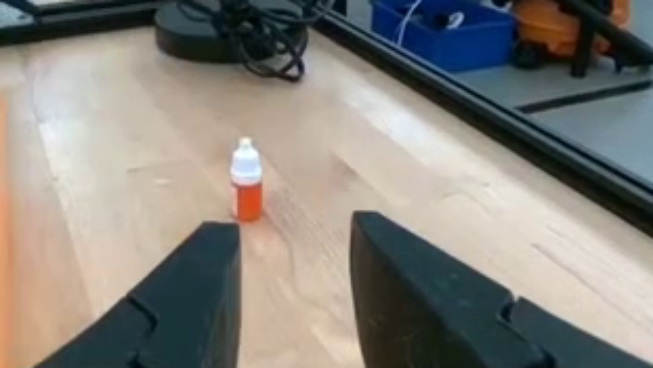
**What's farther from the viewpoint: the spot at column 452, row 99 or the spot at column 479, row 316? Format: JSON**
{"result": "spot at column 452, row 99"}

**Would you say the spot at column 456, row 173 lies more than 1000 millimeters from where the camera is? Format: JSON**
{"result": false}

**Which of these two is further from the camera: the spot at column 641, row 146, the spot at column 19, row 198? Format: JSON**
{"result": "spot at column 641, row 146"}

